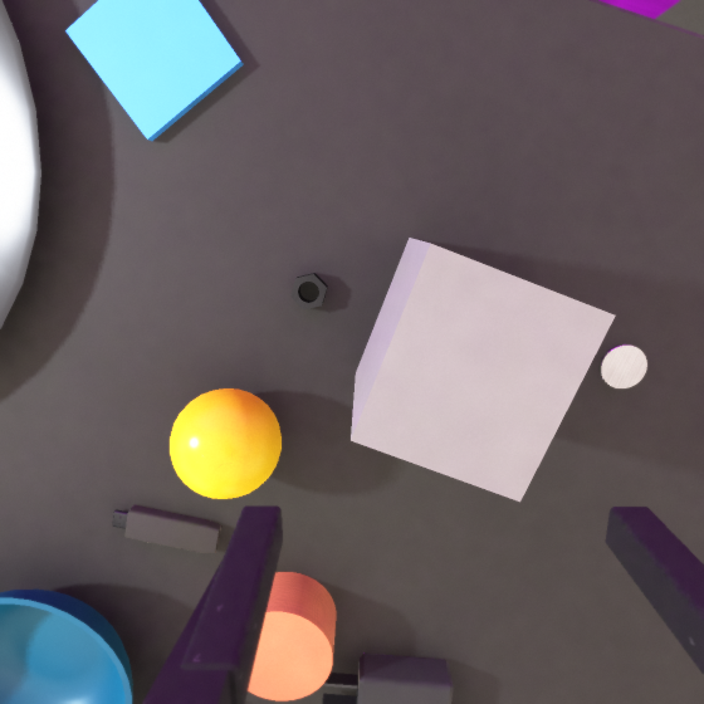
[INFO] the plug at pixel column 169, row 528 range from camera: 23 cm
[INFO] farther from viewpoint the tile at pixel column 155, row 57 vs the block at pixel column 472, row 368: The tile
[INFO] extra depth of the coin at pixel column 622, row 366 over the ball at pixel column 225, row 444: 3 cm
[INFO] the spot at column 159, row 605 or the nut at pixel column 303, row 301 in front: The nut at pixel column 303, row 301
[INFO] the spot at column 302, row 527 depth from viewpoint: 24 cm
